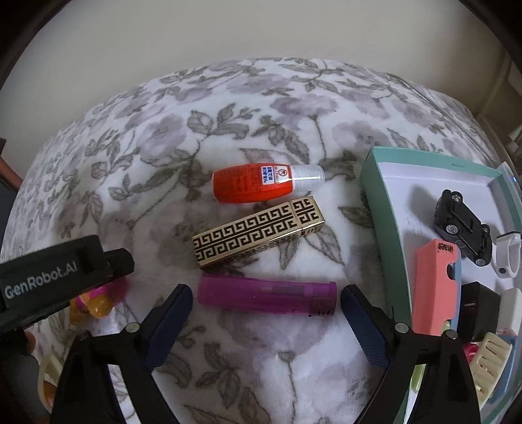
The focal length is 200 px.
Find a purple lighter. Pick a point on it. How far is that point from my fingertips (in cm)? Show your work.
Where the fingertips would meet: pixel (266, 285), depth ≈ 12.9 cm
Purple lighter: pixel (266, 295), depth ≈ 10.4 cm
Ahead = object depth − fingertip depth = 10.4 − 12.9 = -2.5 cm
Right of the fingertips ≈ 0.0 cm
Down from the fingertips ≈ -0.1 cm
Total distance = √(ahead² + right² + down²) = √((-2.5)² + 0.0² + (-0.1)²) = 2.5 cm
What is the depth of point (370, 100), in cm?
17.8
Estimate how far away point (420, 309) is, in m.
0.087
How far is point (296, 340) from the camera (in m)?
0.103
